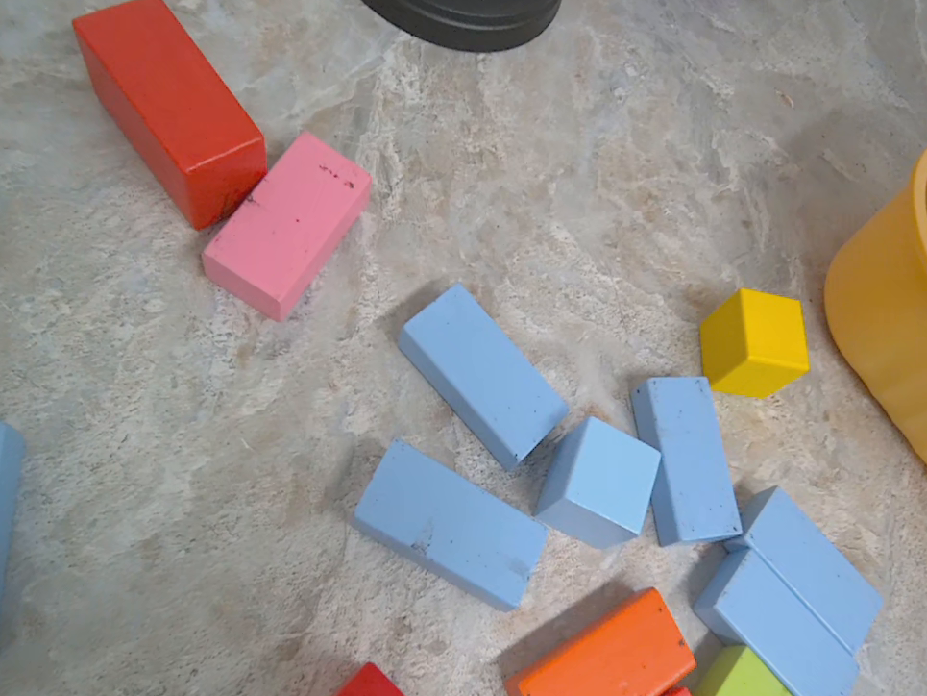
Please check if the yellow cube at column 753, row 339's width goes beyond 3 inches. Return a boolean. False
Report the point-to-point distance between the orange brick at column 580, row 692 and the yellow cube at column 753, row 339. Answer in inches. 5 inches
between the yellow cube at column 753, row 339 and the orange brick at column 580, row 692 which is further from camera The yellow cube
